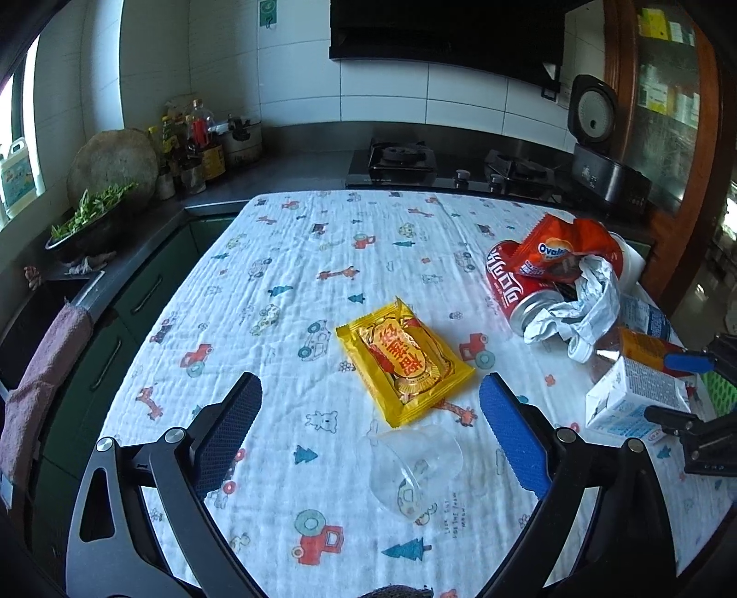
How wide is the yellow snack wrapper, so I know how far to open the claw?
0.071 m
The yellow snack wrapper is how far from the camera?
0.236 m
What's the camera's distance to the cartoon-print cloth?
0.371 m
